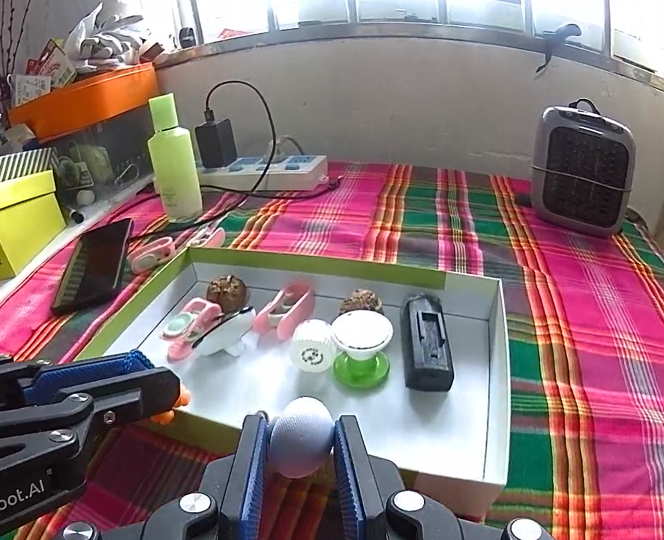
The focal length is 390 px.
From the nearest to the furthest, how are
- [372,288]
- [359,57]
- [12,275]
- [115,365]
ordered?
1. [115,365]
2. [372,288]
3. [12,275]
4. [359,57]

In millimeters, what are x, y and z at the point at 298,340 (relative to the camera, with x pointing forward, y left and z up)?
(216, 19, -40)

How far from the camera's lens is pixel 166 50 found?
1.929 feet

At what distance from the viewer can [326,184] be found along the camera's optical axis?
19.63 inches

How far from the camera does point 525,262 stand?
1.063 ft

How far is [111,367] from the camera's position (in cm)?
13.3

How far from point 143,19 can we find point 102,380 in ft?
2.154

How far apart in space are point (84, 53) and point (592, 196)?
28.23 inches

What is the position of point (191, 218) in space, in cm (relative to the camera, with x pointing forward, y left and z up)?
(44.0, 16.5, 6.5)

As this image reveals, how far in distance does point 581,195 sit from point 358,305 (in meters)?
0.298

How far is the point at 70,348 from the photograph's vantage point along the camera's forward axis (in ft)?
0.851

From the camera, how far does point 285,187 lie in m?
0.486

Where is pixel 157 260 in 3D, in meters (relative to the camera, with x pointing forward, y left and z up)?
(0.352, 0.168, 0.013)

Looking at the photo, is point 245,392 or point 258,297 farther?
point 258,297

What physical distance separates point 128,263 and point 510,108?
1.891ft

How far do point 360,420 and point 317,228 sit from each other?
222 millimetres

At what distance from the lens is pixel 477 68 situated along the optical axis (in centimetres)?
51.7

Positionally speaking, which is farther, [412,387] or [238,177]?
[238,177]

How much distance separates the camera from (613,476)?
0.146 m

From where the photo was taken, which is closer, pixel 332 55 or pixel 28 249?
pixel 28 249

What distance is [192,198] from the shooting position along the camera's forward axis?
431 millimetres

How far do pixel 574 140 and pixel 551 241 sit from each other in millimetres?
112

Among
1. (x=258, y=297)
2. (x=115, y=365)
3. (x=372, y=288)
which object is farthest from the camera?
(x=258, y=297)
